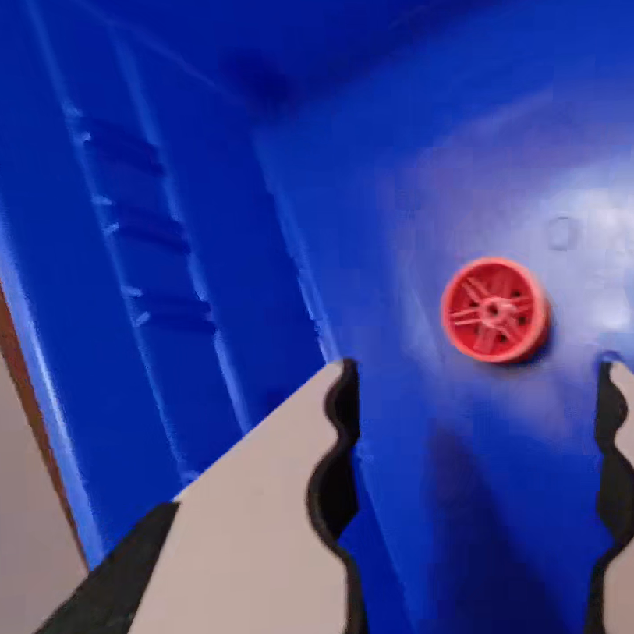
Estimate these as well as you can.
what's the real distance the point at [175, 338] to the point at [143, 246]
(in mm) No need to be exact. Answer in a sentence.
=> The vector from the point at [175, 338] to the point at [143, 246] has a length of 26 millimetres.
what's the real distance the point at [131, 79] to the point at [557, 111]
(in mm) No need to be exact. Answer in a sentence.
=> The vector from the point at [131, 79] to the point at [557, 111] has a length of 124 millimetres.
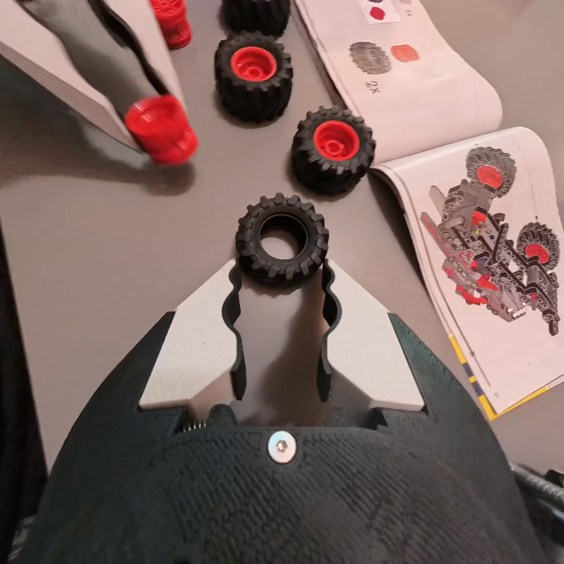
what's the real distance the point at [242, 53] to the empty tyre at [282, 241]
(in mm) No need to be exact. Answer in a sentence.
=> The vector from the point at [242, 53] to the empty tyre at [282, 241] has a length of 135 millimetres.
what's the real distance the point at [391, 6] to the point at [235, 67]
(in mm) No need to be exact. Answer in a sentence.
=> The vector from the point at [391, 6] to the point at [235, 67] has a length of 182 millimetres.
